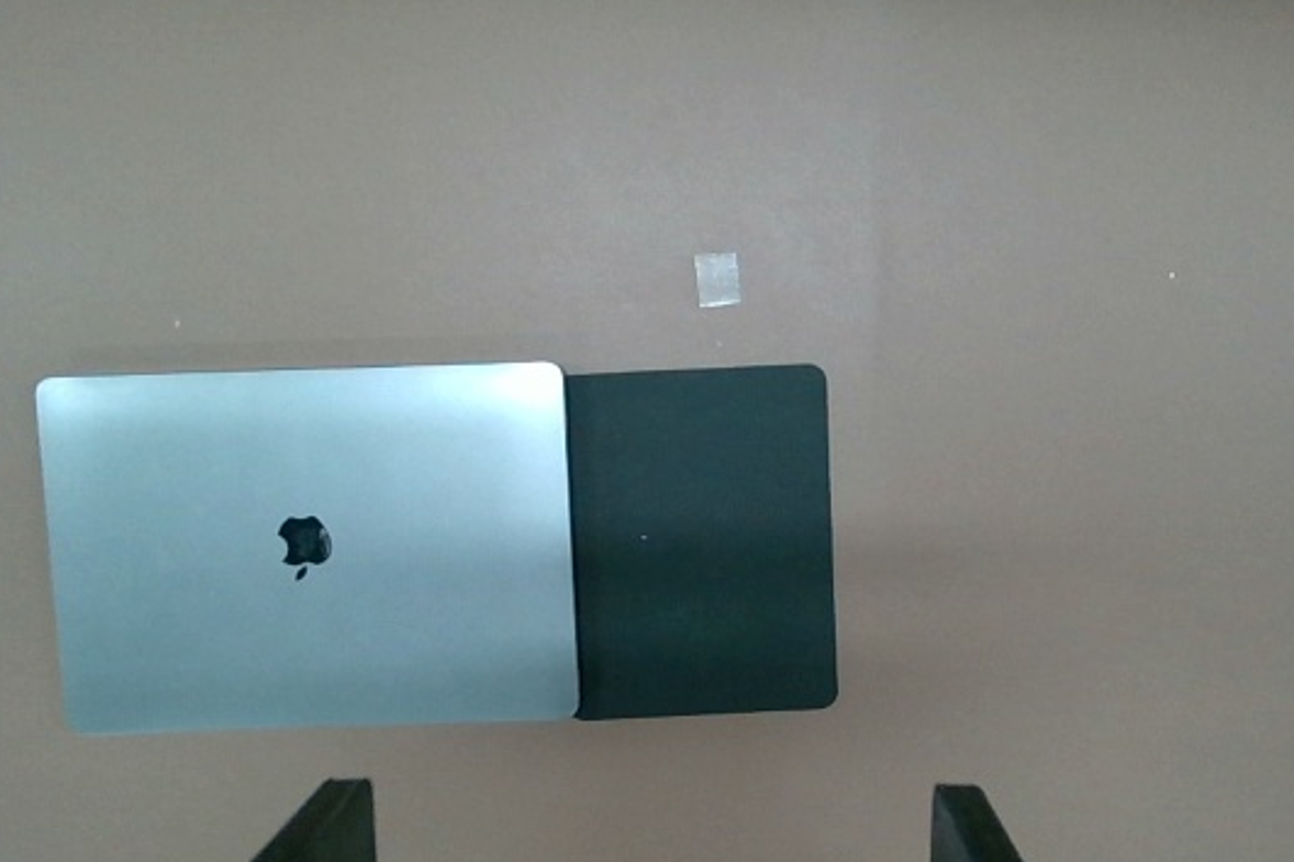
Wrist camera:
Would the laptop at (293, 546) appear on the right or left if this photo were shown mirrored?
right
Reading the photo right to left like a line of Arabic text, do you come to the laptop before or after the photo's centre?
after
